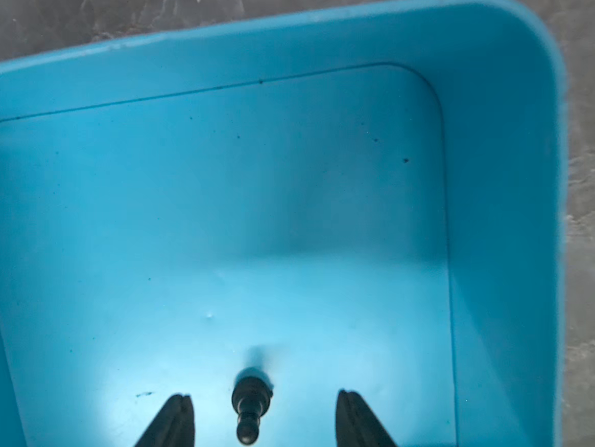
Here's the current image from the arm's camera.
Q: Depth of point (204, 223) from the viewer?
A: about 5 in
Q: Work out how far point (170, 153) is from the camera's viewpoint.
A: about 5 in
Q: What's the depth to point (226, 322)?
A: about 5 in
